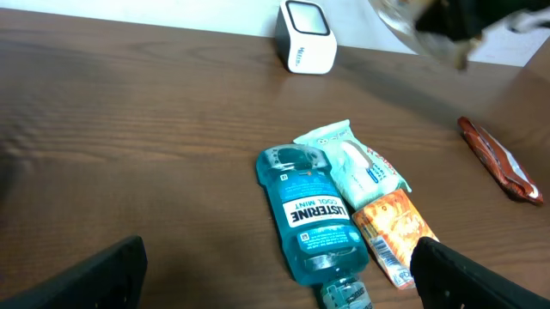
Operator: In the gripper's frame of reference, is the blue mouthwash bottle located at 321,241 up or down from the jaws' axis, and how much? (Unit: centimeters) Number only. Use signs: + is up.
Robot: -8
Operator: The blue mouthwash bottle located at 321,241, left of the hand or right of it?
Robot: right
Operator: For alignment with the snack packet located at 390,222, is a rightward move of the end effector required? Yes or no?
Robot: yes
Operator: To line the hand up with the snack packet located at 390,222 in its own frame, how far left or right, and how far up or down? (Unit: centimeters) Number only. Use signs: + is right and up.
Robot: [10, -8]
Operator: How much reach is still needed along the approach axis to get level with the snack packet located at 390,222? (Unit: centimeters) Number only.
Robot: 12
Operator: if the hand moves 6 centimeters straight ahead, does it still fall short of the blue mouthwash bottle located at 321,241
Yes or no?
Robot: yes
